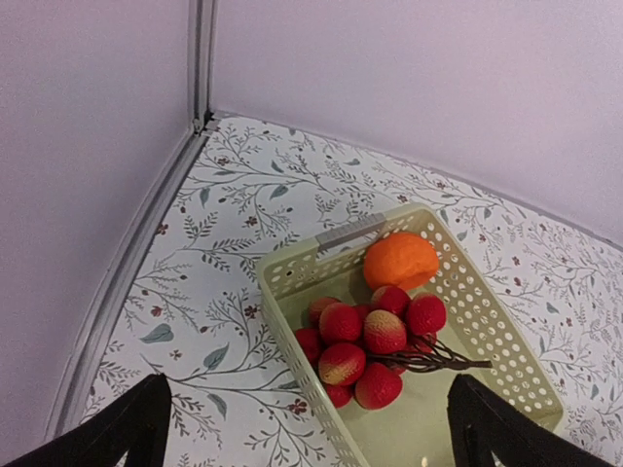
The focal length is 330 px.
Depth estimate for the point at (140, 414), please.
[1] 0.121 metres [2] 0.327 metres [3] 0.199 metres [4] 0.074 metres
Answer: [4] 0.074 metres
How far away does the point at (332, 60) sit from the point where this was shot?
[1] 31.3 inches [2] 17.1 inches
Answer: [2] 17.1 inches
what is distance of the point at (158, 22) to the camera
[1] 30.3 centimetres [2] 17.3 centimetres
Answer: [1] 30.3 centimetres
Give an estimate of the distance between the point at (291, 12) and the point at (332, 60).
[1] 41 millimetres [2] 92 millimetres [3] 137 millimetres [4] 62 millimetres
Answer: [2] 92 millimetres
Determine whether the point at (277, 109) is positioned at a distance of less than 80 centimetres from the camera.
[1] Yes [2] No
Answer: [1] Yes
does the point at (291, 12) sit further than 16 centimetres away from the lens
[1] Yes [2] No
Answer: [1] Yes
